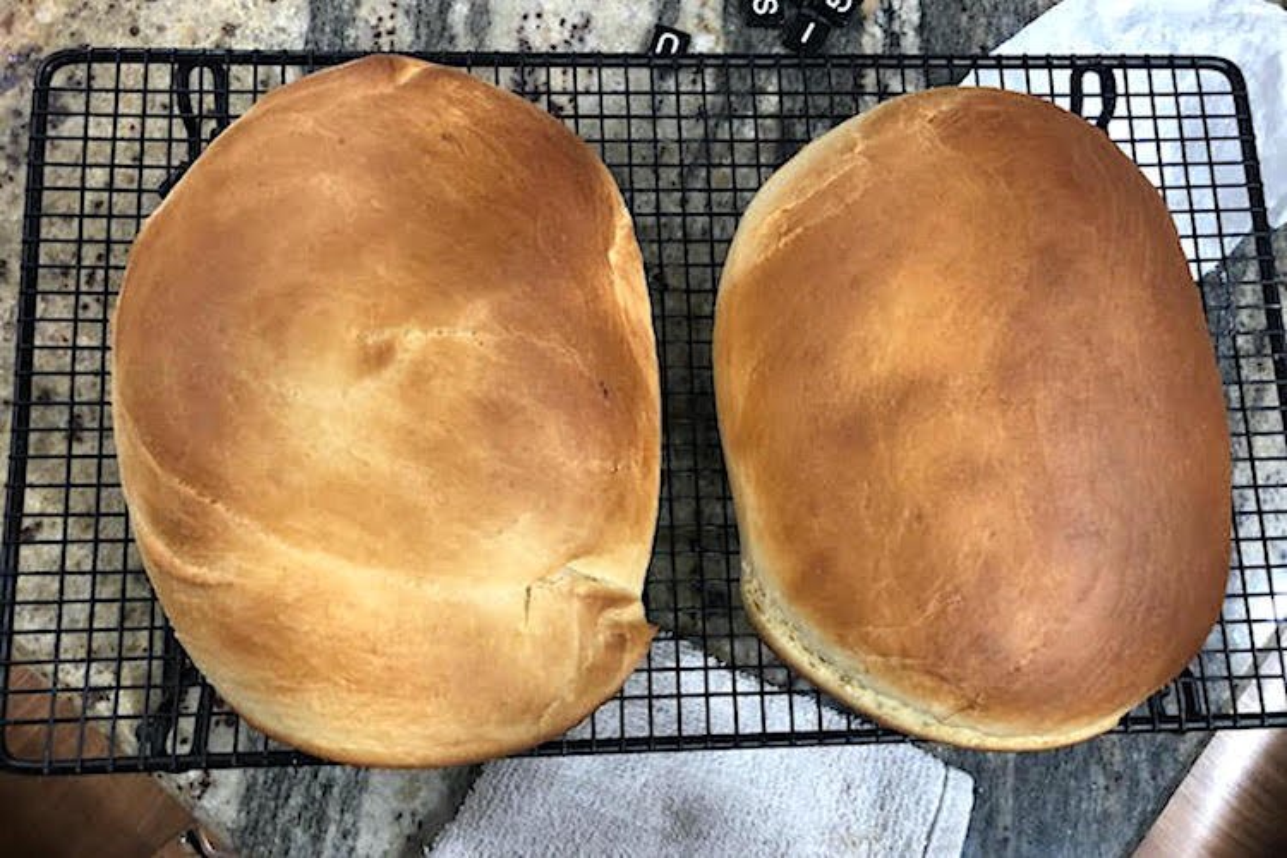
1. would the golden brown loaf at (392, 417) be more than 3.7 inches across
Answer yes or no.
yes
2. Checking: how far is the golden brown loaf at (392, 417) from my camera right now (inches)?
22.7
